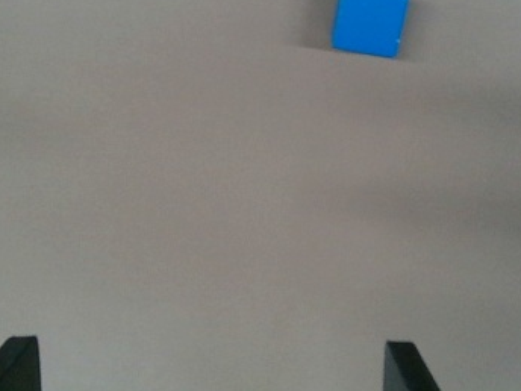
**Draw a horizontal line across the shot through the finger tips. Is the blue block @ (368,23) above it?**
yes

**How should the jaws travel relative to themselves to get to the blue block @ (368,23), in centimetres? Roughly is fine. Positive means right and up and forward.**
[+10, +12, +30]

